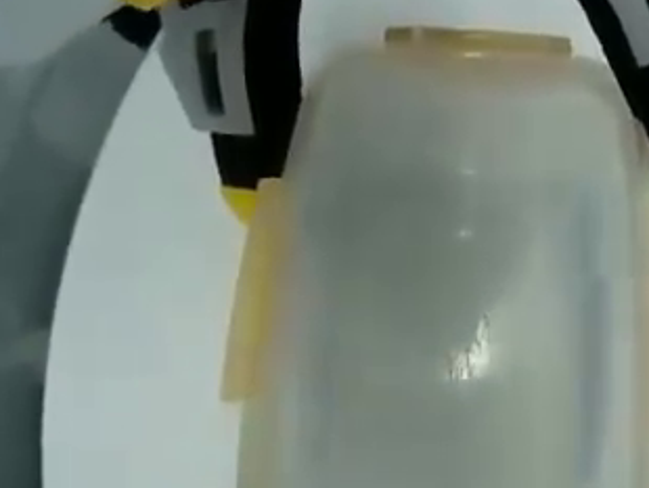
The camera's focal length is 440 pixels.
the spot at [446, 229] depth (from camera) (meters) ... 0.131
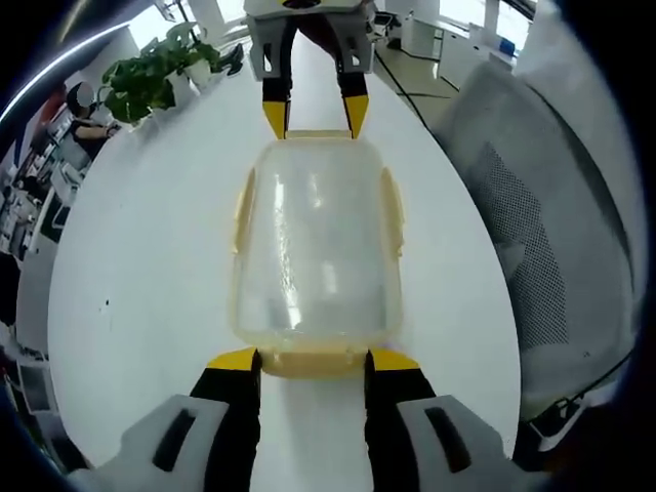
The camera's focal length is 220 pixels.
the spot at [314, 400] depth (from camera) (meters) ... 0.168
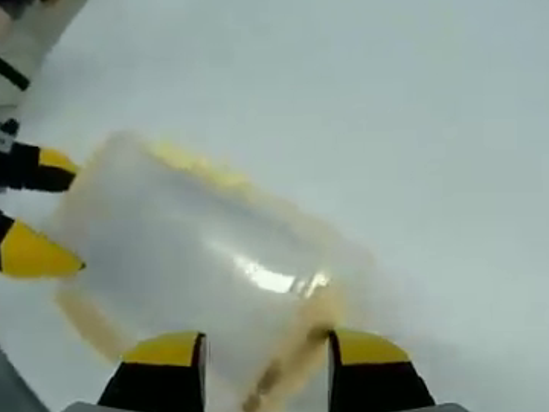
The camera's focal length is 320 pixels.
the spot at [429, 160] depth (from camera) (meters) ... 0.190
